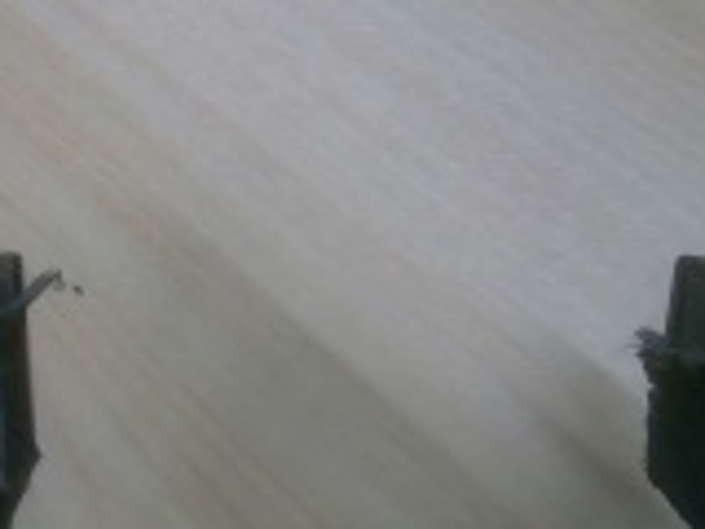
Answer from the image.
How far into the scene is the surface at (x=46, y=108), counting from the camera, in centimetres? The estimated depth of the surface at (x=46, y=108) from the camera is 13 cm.
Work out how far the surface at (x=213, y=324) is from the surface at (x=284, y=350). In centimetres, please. distance from the surface at (x=213, y=324) to the surface at (x=284, y=350) is roughly 1 cm
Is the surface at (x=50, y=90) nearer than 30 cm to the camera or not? yes
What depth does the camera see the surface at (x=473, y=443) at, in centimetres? The depth of the surface at (x=473, y=443) is 12 cm.
